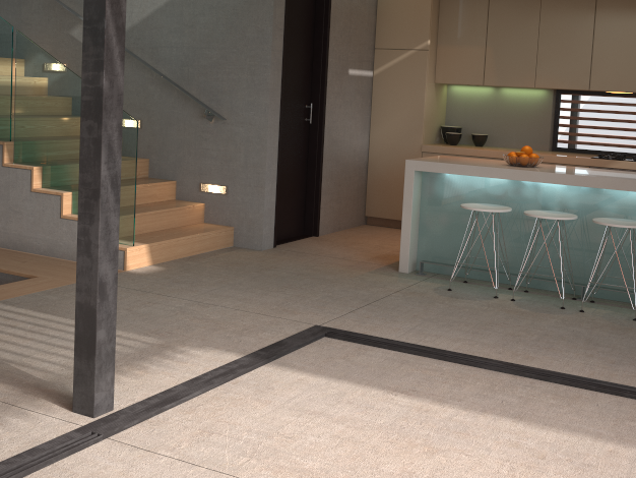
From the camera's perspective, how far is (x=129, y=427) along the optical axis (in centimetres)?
381

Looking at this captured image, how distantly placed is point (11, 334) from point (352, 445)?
87.0 inches

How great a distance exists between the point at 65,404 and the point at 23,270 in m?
2.82

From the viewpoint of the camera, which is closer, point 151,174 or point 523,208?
point 523,208

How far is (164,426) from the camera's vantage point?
12.6 ft

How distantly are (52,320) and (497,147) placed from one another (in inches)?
214

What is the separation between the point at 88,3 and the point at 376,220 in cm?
622

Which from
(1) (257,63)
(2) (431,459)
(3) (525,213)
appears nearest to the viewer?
(2) (431,459)

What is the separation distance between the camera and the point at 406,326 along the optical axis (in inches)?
219

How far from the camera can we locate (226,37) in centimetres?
770

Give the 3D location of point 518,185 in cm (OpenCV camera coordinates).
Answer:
(152, -41, 681)

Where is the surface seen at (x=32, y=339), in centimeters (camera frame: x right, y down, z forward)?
(-154, 54, 489)

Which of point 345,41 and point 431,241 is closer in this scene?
point 431,241

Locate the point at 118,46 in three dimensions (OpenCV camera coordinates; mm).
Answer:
(-822, -792, 3643)

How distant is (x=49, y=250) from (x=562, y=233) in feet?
12.9

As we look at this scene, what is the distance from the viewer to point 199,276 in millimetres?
6665

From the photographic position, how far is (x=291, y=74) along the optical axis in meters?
8.10

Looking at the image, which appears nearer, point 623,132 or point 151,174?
point 151,174

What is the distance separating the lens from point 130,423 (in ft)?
12.5

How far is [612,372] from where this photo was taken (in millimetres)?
4861

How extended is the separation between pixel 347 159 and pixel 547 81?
209cm

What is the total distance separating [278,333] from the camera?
5.27 m

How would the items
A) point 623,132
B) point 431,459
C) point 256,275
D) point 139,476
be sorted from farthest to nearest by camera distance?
point 623,132 > point 256,275 > point 431,459 > point 139,476
